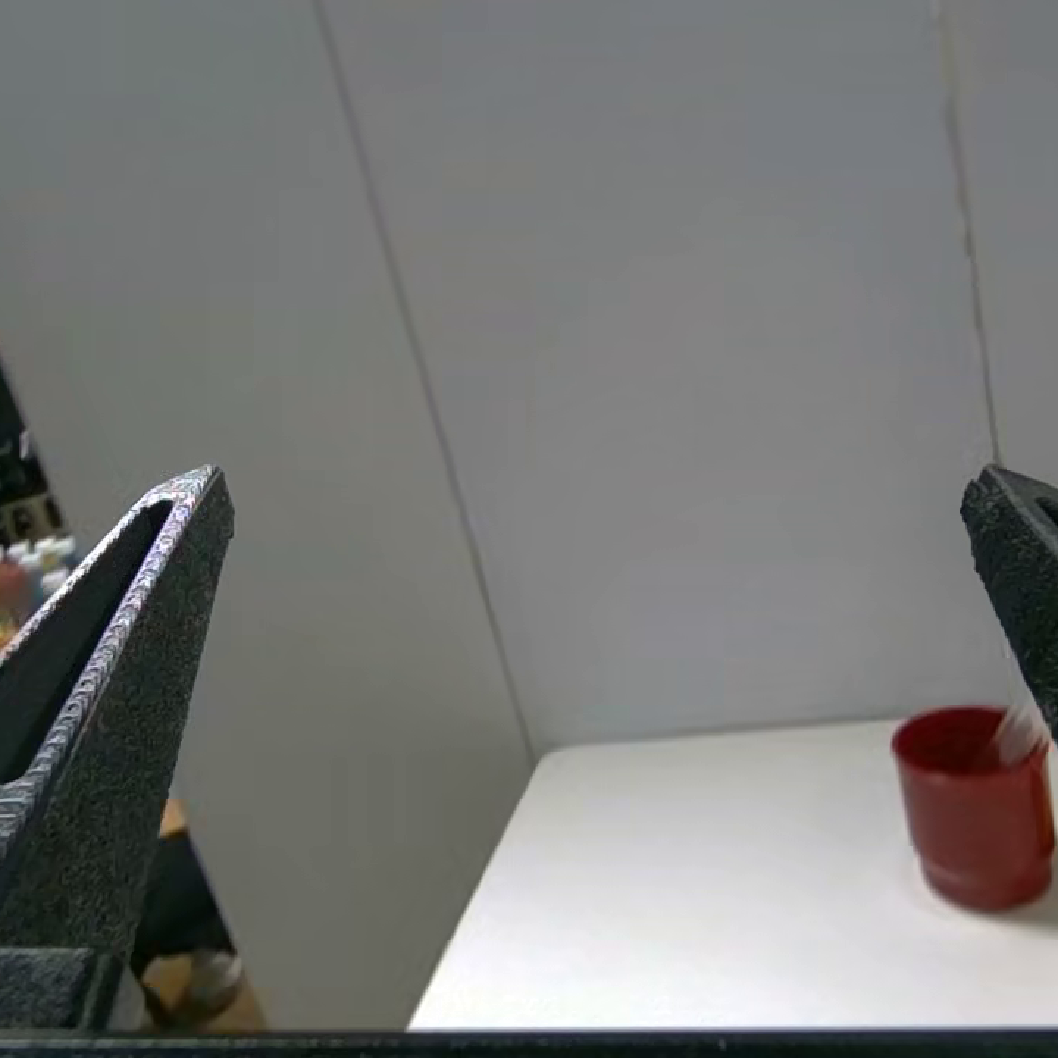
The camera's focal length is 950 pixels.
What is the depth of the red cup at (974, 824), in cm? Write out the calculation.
True size: about 11.2 cm
Edge pixels: (966, 706), (981, 909)
Size in the image = sqrt((981 - 966)^2 + (909 - 706)^2) = 204 px
Distance from the camera = focal length * true size / size in the image = 950 * 11.2 / 204 = 52.2 cm
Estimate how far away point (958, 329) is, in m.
0.63
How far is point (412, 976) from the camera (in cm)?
101.4
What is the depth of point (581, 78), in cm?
64.2
